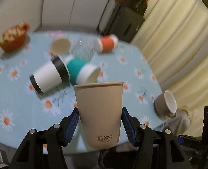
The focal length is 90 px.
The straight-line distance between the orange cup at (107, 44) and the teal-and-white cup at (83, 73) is 20.5 centimetres.
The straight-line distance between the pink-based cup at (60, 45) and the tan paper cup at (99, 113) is 26.8 centimetres.
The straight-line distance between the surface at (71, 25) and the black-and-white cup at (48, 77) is 151.3 centimetres.
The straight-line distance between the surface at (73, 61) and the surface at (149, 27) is 117.2 centimetres.
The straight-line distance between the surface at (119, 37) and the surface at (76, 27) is 79.1 centimetres.
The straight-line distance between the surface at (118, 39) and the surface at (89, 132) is 126.9 centimetres.
